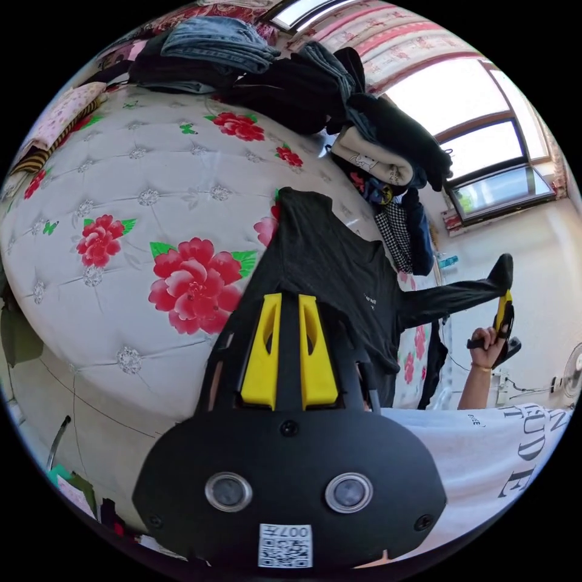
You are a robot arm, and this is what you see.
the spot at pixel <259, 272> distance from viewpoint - 0.258m
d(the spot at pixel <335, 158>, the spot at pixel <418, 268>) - 0.503m
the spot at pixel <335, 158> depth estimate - 0.492m
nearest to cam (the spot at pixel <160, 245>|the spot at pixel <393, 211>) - The spot at pixel <160, 245>
